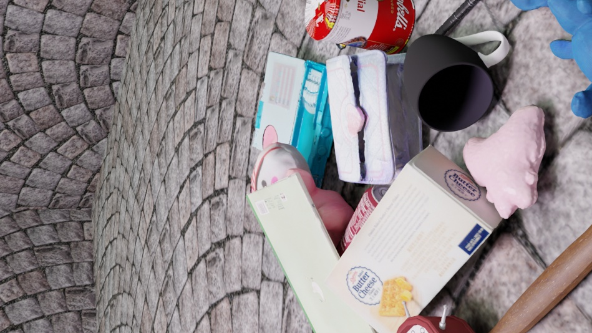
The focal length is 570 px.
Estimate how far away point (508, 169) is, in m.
0.511
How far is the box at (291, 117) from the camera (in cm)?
94.2
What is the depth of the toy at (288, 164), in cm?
81.8
